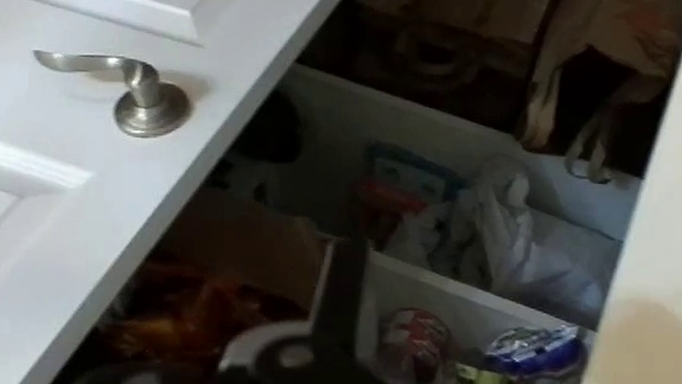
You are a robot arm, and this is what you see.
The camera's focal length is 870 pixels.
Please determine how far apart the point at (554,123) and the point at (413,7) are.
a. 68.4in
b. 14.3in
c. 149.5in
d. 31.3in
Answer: b
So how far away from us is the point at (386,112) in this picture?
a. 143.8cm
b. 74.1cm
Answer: a
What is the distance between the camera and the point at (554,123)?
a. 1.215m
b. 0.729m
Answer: a
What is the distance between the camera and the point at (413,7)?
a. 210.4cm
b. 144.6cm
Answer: b
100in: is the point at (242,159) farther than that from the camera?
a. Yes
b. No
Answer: b
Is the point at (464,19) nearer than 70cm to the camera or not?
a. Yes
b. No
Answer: b
